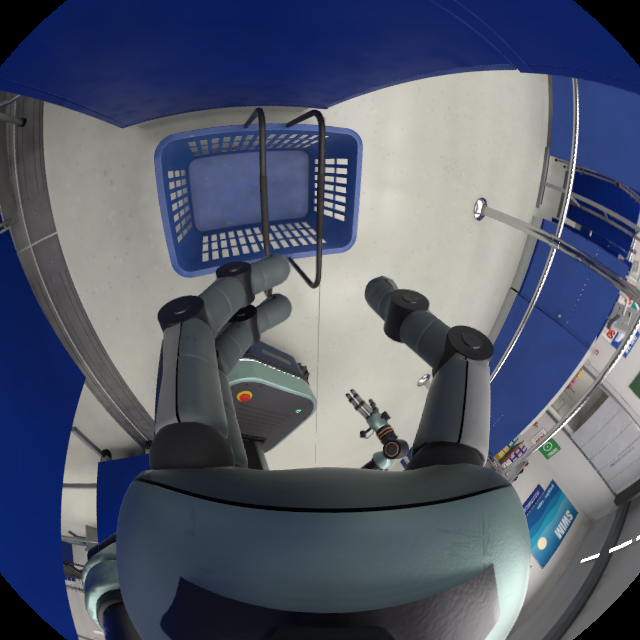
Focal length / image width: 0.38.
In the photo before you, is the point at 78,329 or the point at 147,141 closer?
the point at 147,141

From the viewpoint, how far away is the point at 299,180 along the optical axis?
646mm

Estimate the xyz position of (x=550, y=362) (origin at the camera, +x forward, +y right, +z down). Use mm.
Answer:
(1311, 1815, 335)

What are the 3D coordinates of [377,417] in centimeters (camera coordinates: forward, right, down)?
(76.2, 19.2, 32.5)

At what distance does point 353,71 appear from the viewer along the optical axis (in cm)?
22.2

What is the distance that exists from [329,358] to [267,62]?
1094 mm

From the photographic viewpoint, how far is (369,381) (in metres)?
1.416

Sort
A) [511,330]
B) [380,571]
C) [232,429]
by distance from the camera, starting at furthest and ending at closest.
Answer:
[511,330] → [232,429] → [380,571]

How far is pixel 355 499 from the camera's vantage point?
0.092ft

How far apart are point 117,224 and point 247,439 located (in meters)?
0.839

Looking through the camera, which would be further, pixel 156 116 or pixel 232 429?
pixel 156 116

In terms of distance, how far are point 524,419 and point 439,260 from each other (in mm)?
1810

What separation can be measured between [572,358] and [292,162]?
2.150 m

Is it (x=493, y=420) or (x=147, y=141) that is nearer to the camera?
(x=147, y=141)

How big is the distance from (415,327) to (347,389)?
1.339 m

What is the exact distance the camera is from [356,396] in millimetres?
806

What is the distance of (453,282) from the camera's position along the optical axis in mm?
1229

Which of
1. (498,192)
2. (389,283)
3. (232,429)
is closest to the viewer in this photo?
(232,429)

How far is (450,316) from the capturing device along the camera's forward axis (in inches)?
55.52

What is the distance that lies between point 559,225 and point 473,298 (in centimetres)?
84.5

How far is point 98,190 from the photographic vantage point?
1.337 feet

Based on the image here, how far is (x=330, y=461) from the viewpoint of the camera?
199.9cm

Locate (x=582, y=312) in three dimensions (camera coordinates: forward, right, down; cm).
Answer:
(101.9, 185.1, -5.3)
